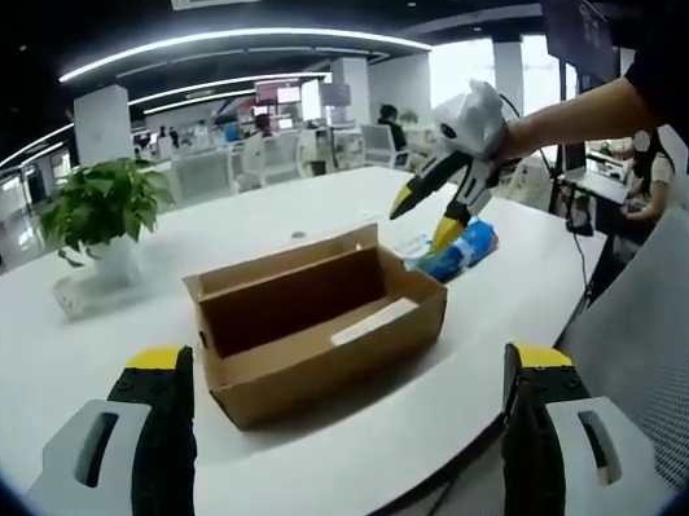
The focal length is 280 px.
Find which of point 210,166 and point 315,393 lies farther from the camera. Return JSON.
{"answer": "point 210,166"}
please estimate depth for point 343,286
(Unit: inches) Return JSON.
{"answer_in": 16.9}
Could you figure out which of point 320,238 and point 156,303 is farther away? Return JSON.
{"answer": "point 320,238"}
